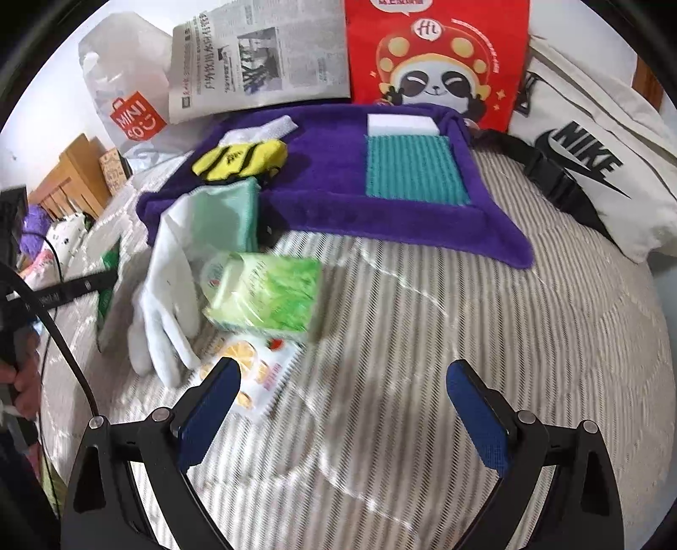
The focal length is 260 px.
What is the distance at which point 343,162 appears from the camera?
260mm

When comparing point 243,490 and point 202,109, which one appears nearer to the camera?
point 243,490

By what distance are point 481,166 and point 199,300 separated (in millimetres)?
335

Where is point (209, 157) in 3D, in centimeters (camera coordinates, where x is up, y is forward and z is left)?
(15.5, 25.2, 16.0)

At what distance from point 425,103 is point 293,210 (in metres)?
0.240

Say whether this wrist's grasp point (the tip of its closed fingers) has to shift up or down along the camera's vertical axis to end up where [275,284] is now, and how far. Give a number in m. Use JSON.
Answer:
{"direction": "up", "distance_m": 0.038}

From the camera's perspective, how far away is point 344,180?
243 mm

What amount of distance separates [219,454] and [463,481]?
15.3 centimetres

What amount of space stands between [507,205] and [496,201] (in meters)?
0.014

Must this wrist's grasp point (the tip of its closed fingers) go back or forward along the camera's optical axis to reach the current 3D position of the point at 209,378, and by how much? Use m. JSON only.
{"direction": "back", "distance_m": 0.042}

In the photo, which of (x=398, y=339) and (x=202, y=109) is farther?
(x=202, y=109)

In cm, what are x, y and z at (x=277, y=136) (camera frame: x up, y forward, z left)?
(19.5, 28.6, 8.5)

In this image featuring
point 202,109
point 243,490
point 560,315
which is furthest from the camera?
point 202,109

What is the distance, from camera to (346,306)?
0.588ft

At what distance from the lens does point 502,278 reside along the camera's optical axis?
0.589 ft

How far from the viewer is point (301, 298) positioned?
16.0 centimetres

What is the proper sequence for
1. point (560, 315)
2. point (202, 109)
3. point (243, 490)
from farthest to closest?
point (202, 109) → point (560, 315) → point (243, 490)

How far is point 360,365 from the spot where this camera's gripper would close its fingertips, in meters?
0.032

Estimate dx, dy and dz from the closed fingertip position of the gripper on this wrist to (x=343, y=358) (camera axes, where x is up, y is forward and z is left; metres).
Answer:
(-0.008, 0.031, 0.001)

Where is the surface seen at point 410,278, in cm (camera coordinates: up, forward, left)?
(0.7, 18.7, -4.9)

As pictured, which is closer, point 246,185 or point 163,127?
point 246,185

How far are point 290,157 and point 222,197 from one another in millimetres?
135

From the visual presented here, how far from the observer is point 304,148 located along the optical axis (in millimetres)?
283

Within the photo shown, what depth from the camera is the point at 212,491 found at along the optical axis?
114 mm

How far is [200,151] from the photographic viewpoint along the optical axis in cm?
27.2

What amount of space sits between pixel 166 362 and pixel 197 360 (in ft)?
0.078

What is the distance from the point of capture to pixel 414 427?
134 mm
